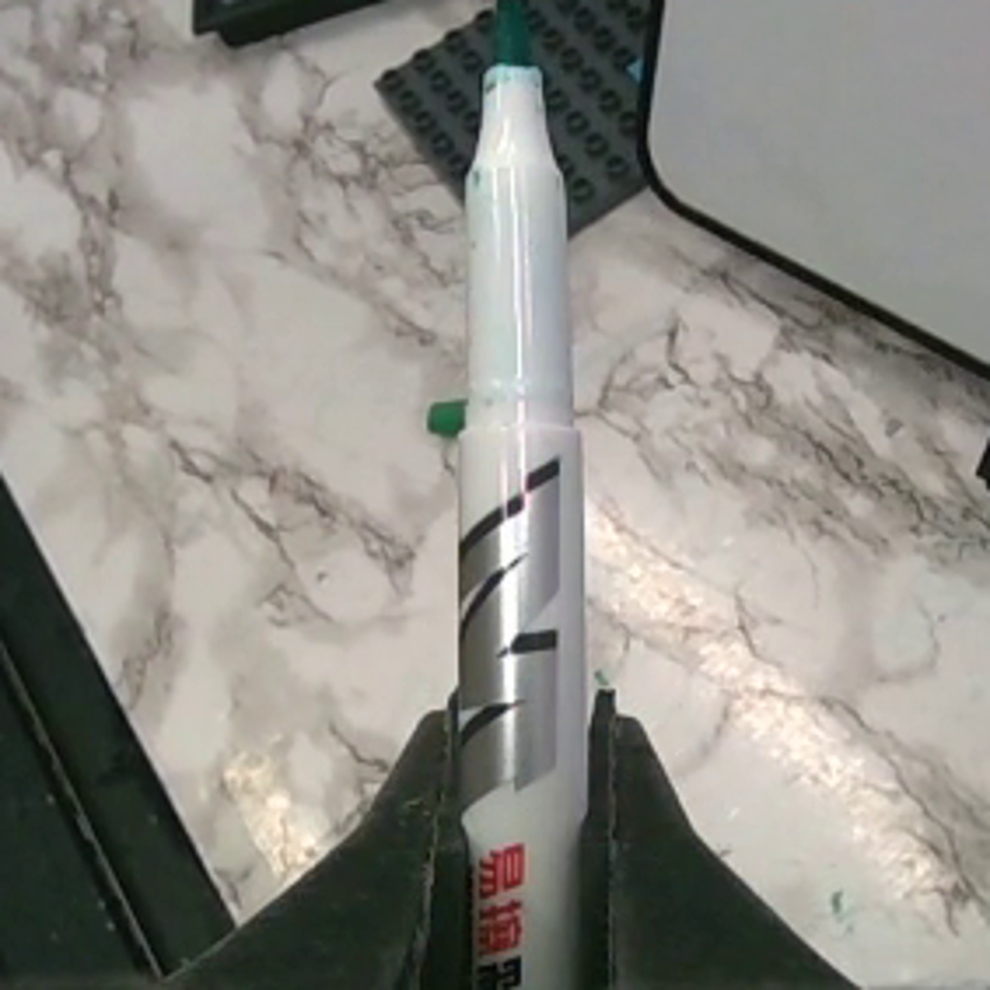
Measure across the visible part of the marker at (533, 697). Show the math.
Physical span ≈ 1.0 cm
Edges: (460, 697), (589, 697)
Apparent span = 589 − 460 = 129 px
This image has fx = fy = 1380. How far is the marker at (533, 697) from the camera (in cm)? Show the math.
Depth = focal length × physical span ÷ apparent span = 1380 × 1.0 ÷ 129 = 10.7 cm
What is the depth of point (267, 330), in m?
0.559
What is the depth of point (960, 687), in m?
0.423
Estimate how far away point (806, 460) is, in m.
0.471
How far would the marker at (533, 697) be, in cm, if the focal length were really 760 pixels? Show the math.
Depth = focal length × physical span ÷ apparent span = 760 × 1.0 ÷ 129 = 5.9 cm
